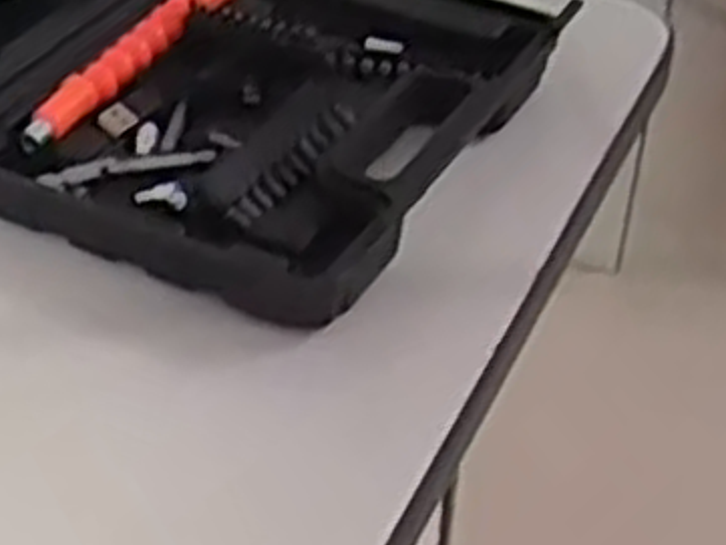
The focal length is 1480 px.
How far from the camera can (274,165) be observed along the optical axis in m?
0.566

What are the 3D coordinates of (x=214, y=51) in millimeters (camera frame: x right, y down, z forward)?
(-63, -93, 620)

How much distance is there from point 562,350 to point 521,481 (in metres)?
0.193

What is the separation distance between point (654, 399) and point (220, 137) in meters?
1.370

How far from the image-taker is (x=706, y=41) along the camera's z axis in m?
2.171

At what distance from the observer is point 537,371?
6.115 ft

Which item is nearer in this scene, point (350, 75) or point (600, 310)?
point (350, 75)

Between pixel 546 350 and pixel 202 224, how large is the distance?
4.408 feet

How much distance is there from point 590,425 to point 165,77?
1.348 meters

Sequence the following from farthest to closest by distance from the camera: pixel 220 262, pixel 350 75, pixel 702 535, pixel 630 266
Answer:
pixel 630 266, pixel 702 535, pixel 350 75, pixel 220 262

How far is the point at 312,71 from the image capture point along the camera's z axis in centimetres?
59.8

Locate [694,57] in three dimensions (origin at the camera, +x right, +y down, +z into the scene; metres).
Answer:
(0.488, -0.318, 2.235)

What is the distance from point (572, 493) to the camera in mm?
1989

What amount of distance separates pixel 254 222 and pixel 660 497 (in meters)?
1.427

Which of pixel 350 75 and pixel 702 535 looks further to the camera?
pixel 702 535

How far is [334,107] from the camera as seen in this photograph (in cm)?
58.4

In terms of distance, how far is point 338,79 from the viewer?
595 millimetres

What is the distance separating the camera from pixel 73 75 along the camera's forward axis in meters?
0.587

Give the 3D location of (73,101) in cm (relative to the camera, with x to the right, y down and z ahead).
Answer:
(-11.5, -6.8, 57.8)

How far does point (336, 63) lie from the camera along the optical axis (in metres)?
0.604

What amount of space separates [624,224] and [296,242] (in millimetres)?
1495

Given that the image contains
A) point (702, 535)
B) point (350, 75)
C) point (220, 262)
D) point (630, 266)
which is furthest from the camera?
point (630, 266)

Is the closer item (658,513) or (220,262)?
(220,262)
